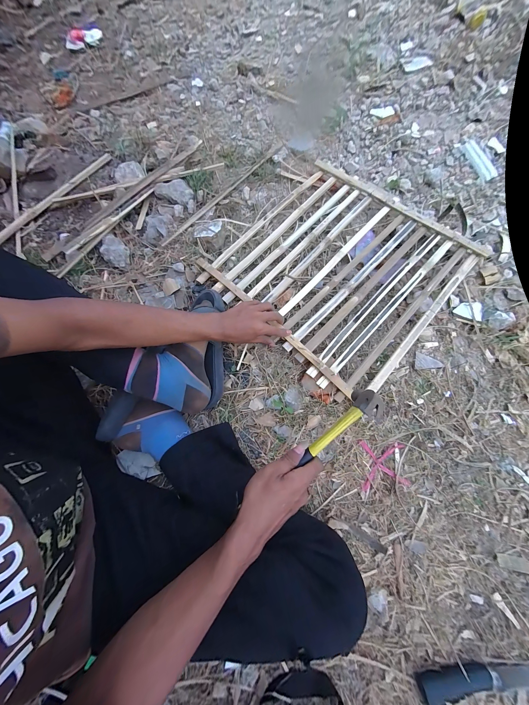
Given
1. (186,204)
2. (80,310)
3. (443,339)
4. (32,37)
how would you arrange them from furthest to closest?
(32,37) → (186,204) → (443,339) → (80,310)

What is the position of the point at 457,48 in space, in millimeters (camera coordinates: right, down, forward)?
(650, -1026, 752)

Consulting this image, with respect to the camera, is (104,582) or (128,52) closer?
(104,582)

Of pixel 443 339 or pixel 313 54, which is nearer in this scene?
pixel 443 339

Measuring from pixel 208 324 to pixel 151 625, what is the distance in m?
0.382

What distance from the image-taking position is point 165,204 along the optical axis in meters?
0.647

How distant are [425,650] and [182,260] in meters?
0.877

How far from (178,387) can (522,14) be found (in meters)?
1.612

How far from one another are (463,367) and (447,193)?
1.625 ft

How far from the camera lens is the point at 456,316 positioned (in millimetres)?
535

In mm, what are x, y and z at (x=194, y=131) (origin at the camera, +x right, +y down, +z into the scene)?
(-230, -724, 730)

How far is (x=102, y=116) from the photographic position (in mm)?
781

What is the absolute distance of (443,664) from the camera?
0.340 metres

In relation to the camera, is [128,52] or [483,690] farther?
[128,52]

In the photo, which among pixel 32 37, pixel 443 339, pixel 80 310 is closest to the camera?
pixel 80 310

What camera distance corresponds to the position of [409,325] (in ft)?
1.753

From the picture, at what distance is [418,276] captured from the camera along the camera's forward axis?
1.731 ft

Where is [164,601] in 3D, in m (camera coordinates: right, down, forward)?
(-0.111, 0.277, 0.248)

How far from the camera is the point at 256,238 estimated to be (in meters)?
0.587

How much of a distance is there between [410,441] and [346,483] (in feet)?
0.494

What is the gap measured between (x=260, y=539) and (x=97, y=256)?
0.755 m

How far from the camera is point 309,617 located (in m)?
0.265

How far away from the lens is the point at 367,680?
0.341 metres
